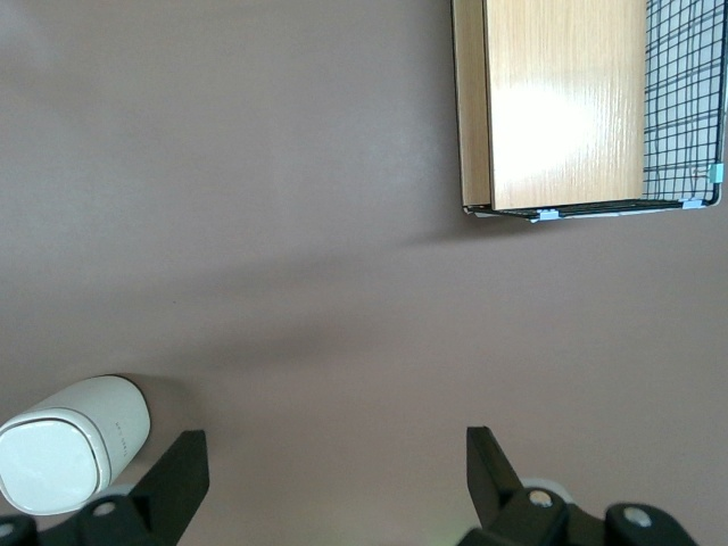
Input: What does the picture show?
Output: A white rounded container lies near a black gripper on a plain surface, with a wire basket holding pale wooden boards at the upper right.
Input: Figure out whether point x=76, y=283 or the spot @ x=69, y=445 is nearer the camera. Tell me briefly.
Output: The spot @ x=69, y=445, by the look of it.
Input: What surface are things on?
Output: A plain, smooth greyish surface.
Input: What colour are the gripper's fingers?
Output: Black.
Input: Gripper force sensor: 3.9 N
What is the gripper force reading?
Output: The gripper force sensor reads 3.9 N.
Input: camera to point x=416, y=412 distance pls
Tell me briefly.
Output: Roughly 65.4 centimeters.
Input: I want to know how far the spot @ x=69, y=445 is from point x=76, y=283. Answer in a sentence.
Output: The distance is about 22.7 centimeters.
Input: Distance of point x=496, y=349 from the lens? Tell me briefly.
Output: 63.9 centimeters or so.
